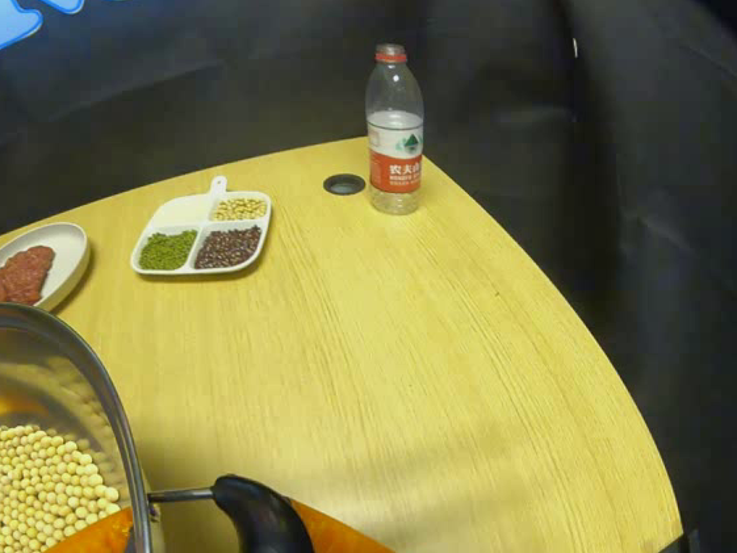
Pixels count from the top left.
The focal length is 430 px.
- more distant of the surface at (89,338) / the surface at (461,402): surface at (89,338)
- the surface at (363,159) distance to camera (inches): 24.4
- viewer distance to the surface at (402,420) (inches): 11.7
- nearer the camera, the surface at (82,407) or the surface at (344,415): surface at (82,407)
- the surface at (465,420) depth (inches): 11.7
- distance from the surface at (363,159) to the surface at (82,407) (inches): 22.0
